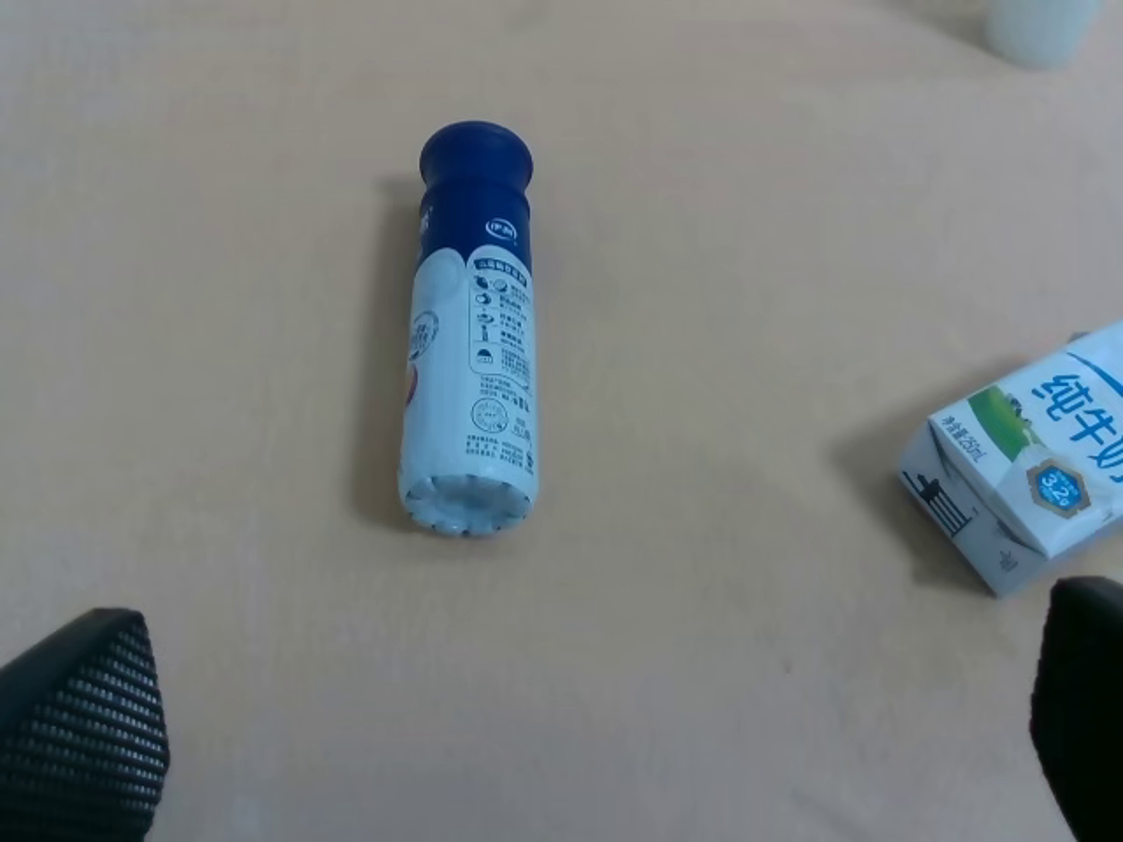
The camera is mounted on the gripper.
the bottle at column 469, row 439 width ... 4.6 centimetres
estimated depth of the bottle at column 469, row 439 ... 36.0 centimetres
point-to-point distance the bottle at column 469, row 439–the carton at column 1015, row 465 ... 19.0 centimetres
